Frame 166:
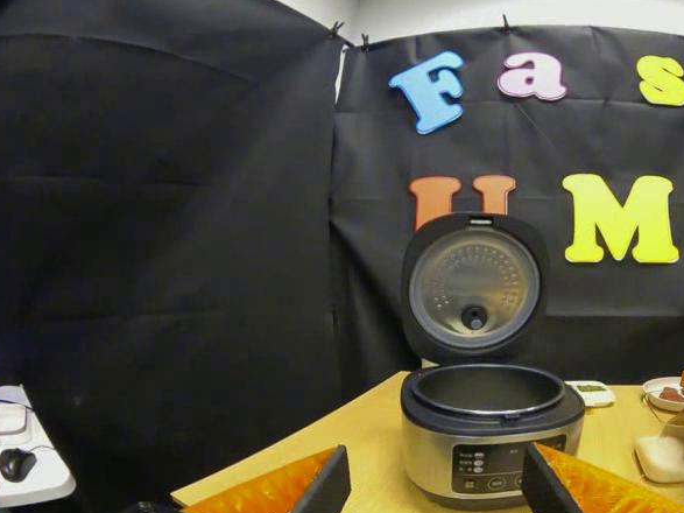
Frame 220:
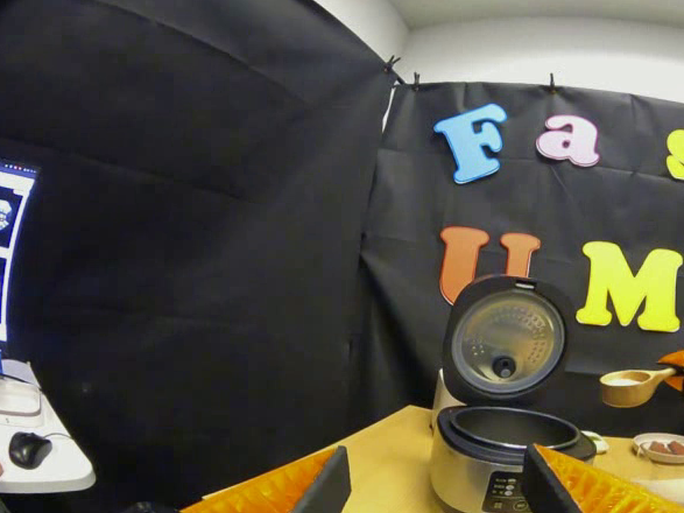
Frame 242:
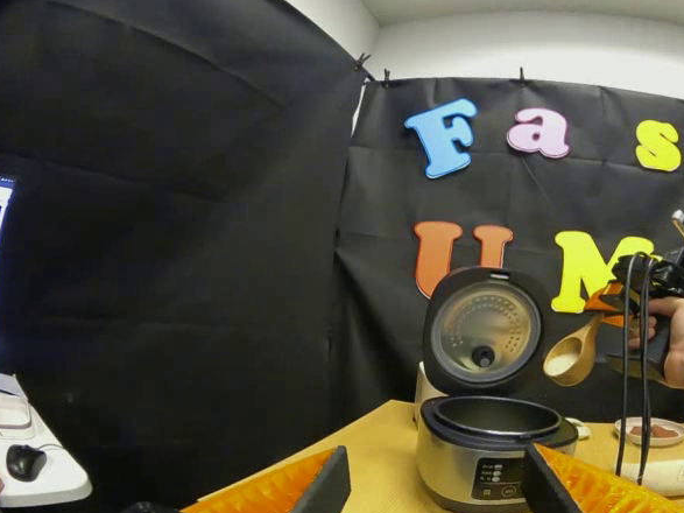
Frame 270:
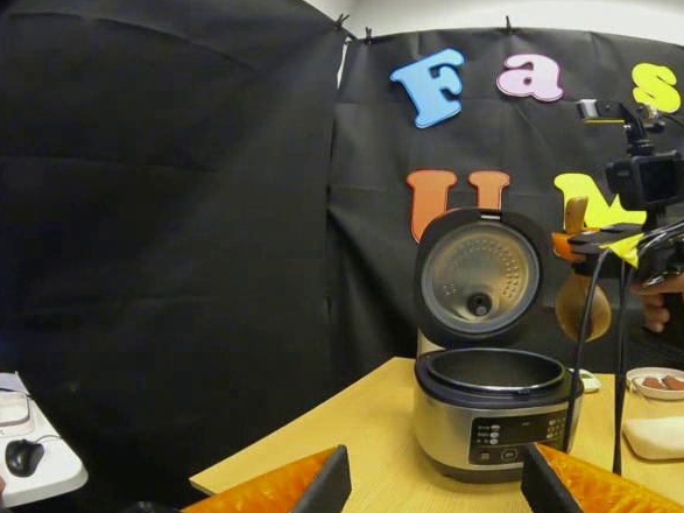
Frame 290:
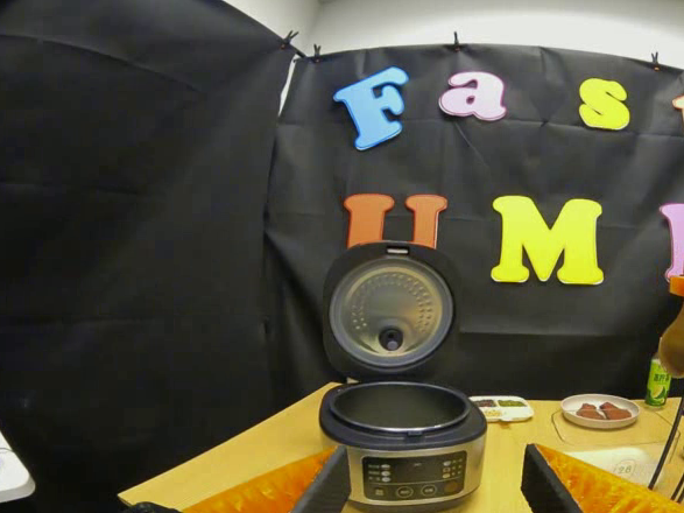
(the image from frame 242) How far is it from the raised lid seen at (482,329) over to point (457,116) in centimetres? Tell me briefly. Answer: The real-world distance between the raised lid seen at (482,329) and point (457,116) is approximately 106.8cm.
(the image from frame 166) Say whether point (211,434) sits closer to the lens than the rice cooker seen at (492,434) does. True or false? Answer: false
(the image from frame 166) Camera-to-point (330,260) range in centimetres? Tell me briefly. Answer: Measured from the camera, point (330,260) is 118.1cm away.
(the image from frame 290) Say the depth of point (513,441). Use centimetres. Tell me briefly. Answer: Relative to the camera, point (513,441) sits at a depth of 57.5cm.
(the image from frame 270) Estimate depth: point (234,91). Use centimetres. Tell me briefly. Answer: Looking through the camera, point (234,91) is about 95.8cm away.
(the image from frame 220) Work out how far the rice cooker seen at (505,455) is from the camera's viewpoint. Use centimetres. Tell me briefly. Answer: The rice cooker seen at (505,455) appears at a camera distance of 34.8cm.
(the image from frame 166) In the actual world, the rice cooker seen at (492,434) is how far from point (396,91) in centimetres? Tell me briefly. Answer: Between the rice cooker seen at (492,434) and point (396,91), the distance is 127.4cm.
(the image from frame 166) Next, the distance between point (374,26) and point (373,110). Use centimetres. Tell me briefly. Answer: The distance separating point (374,26) and point (373,110) is roughly 58.7cm.
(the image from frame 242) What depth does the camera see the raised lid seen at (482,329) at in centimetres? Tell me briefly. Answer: Along the camera's viewing axis, the raised lid seen at (482,329) is 55.6cm out.
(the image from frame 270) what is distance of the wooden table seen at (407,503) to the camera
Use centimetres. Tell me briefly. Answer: Looking through the camera, the wooden table seen at (407,503) is about 34.4cm away.
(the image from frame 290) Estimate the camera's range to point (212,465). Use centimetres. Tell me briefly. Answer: Point (212,465) sits 49.7cm from the camera.
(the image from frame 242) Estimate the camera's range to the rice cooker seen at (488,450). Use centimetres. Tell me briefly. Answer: The rice cooker seen at (488,450) is at a depth of 35.8cm.
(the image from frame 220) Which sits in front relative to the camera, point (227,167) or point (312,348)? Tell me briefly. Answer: Point (227,167) and point (312,348) differ in depth, and the closer of them is point (227,167).
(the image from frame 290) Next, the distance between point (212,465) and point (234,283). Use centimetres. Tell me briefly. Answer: distance from point (212,465) to point (234,283) is roughly 67.4cm
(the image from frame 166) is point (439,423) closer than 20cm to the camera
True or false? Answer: false
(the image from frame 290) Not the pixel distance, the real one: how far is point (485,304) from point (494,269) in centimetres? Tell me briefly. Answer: Taking depth into account, point (485,304) and point (494,269) are 11.8cm apart.
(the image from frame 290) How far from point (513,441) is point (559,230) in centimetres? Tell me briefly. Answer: Point (559,230) and point (513,441) are 69.0cm apart.
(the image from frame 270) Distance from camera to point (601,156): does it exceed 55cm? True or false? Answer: true
